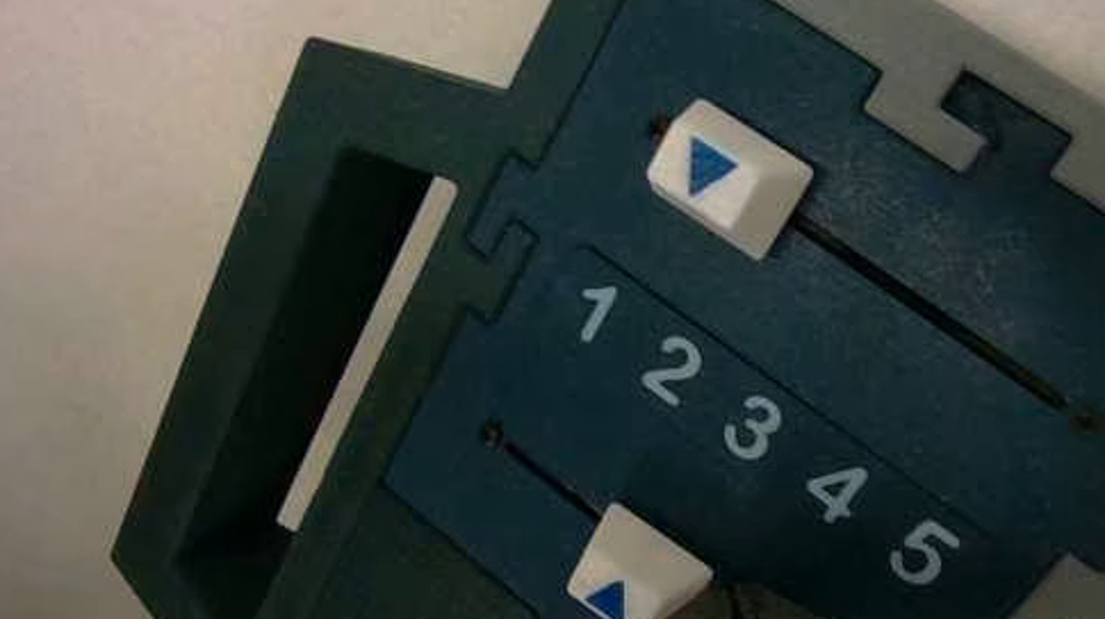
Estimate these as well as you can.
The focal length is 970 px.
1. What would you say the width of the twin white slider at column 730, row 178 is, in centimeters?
2.0 centimeters
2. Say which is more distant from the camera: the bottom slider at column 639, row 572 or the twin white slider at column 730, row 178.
The bottom slider
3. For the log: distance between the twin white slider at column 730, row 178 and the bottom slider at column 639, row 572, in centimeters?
5.9 centimeters
